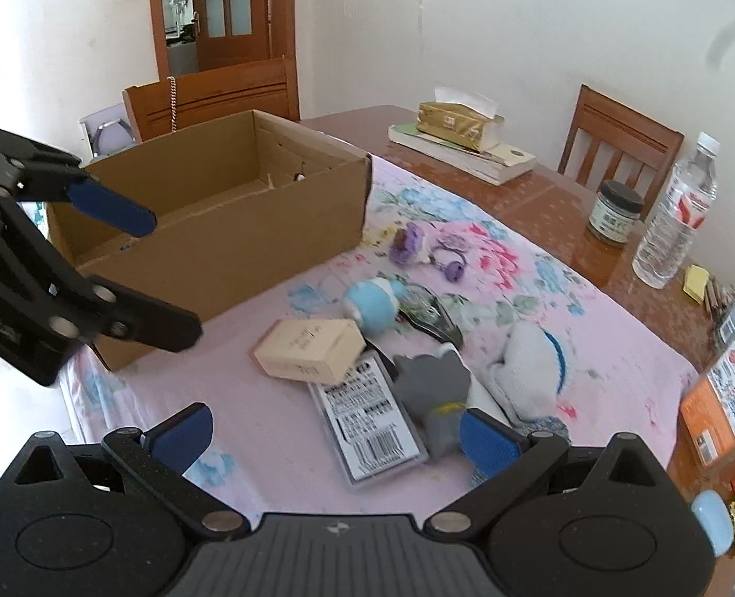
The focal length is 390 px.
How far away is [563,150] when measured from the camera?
1.138 meters

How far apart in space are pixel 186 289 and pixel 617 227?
1.762 ft

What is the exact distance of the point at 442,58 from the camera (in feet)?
4.507

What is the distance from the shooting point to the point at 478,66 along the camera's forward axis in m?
1.279

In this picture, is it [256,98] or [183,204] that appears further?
[256,98]

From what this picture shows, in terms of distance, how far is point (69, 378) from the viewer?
0.835 ft

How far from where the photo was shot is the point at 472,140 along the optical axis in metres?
0.601

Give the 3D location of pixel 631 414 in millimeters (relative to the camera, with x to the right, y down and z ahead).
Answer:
(238, 97, 274)

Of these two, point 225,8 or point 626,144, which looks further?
point 225,8

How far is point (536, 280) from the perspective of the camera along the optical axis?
1.309ft

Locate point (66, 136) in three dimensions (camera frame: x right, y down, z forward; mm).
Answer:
(-1369, -785, 1271)

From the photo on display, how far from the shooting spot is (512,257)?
1.400 feet

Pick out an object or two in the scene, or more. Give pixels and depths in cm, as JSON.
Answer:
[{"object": "beige carton", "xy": [309, 351], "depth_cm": 24.6}, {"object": "barcode pack", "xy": [377, 421], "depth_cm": 24.4}, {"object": "open cardboard box", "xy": [226, 244], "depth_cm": 28.8}]

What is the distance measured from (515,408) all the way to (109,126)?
1.925 meters

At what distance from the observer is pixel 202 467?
22.4 centimetres

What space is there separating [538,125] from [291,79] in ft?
3.068

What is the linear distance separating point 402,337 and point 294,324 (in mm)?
94

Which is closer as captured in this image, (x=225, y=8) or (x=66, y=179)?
(x=66, y=179)
